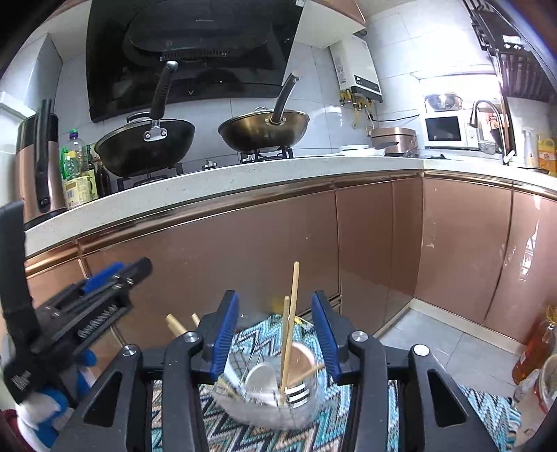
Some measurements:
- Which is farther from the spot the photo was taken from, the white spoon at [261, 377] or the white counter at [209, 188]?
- The white counter
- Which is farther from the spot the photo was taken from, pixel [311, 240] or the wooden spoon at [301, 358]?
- Pixel [311, 240]
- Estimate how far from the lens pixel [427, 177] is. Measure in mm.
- 742 millimetres
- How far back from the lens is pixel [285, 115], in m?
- 0.553 metres
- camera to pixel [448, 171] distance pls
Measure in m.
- 0.641 metres
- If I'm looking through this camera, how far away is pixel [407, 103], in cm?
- 105.2 centimetres
